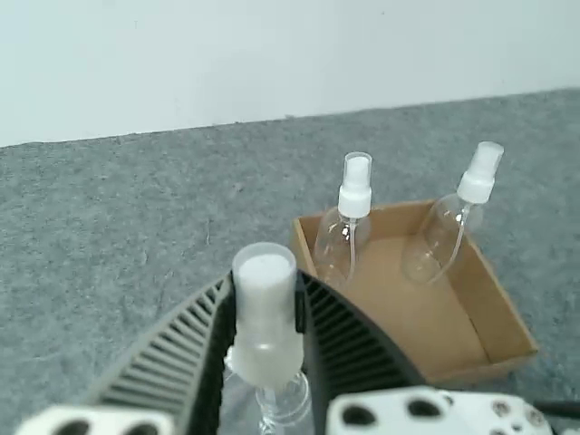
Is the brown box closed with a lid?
No, the box is open at the top.

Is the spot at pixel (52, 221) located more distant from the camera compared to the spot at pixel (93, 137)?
nope

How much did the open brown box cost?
The photo can't tell.

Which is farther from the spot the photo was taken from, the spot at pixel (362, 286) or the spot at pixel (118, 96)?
It would be the spot at pixel (118, 96).

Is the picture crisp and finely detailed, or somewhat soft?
The picture is somewhat soft, with blurry edges and little fine detail.

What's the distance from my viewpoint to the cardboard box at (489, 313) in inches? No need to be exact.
Around 13 inches.

